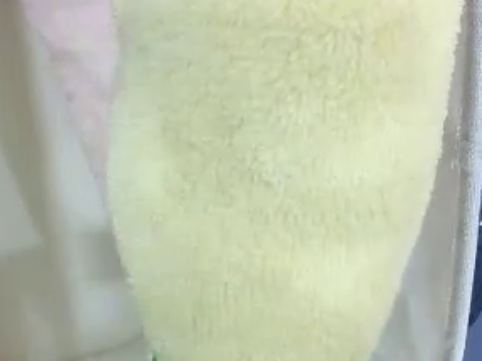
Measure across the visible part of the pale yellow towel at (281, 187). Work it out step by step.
Physical span ≈ 6.4 cm
Edge pixels: (108, 178), (431, 196)
Span in pixels = sqrt((431 - 108)^2 + (196 - 178)^2) = 324 px
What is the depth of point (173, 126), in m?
0.11
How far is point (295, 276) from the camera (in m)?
0.11
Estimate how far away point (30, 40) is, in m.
0.25
